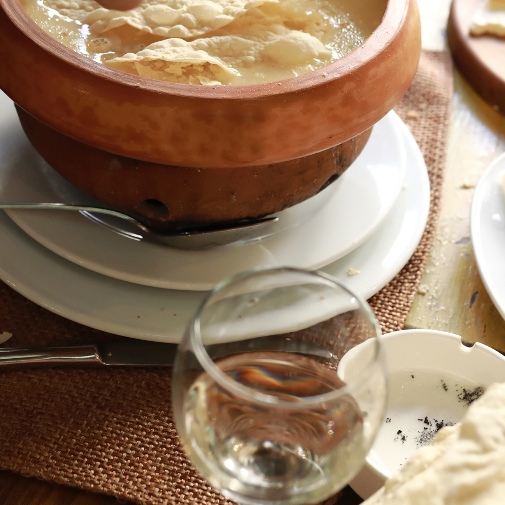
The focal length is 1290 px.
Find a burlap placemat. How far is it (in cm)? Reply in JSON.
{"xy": [39, 404], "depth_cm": 62.8}
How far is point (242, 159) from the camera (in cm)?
62.9
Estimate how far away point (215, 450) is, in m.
0.501
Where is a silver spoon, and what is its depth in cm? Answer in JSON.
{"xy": [133, 228], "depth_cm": 70.6}
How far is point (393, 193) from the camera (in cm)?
73.9
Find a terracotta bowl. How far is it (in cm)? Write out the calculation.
Location: (206, 114)
Edge pixels: (21, 117), (411, 78)
Apparent span = sqrt((411 - 21)^2 + (117 - 78)^2) = 392 px
Physical span ≈ 19.5 cm
Depth = focal length * physical span / apparent span = 1290 * 19.5 / 392 = 64.2 cm
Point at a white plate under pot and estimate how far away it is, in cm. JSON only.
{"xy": [142, 298], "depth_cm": 67.7}
